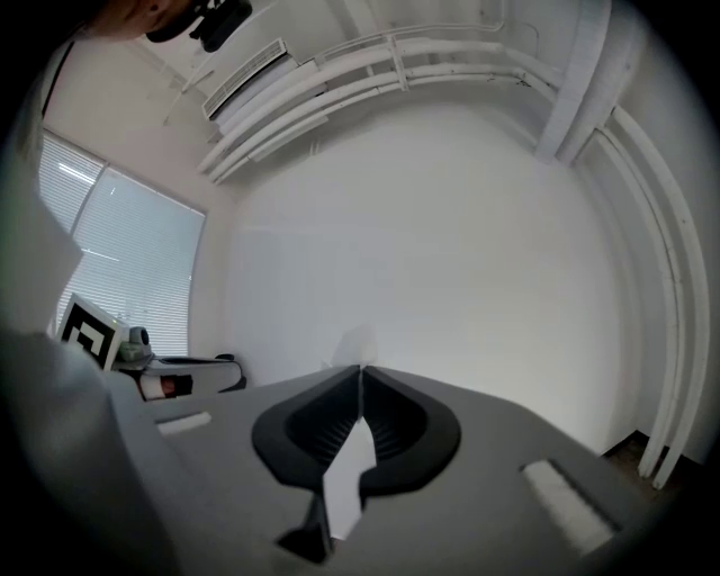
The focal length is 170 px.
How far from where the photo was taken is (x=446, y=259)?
72.1cm

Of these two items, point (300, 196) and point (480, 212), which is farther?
point (300, 196)

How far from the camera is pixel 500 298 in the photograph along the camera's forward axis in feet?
2.005

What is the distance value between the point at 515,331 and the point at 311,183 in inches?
59.11

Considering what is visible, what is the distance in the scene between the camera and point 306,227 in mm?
1036

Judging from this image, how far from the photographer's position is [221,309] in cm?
123.9

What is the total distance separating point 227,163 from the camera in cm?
111.4

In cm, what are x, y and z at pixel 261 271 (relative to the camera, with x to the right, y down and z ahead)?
(-73.0, -8.5, 111.2)

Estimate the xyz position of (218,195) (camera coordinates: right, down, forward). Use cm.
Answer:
(-146.9, -90.0, 130.0)

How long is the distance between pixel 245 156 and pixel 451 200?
1.686 metres

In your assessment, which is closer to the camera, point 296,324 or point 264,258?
point 296,324

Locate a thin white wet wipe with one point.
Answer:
(354, 342)

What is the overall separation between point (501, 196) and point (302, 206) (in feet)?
4.000

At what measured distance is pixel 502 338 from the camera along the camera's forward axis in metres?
0.579

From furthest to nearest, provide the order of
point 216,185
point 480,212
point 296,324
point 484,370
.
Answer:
point 216,185
point 296,324
point 480,212
point 484,370

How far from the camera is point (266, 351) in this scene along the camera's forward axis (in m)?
0.969

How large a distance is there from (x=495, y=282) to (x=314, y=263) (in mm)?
926

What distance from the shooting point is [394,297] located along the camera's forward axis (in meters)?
0.771
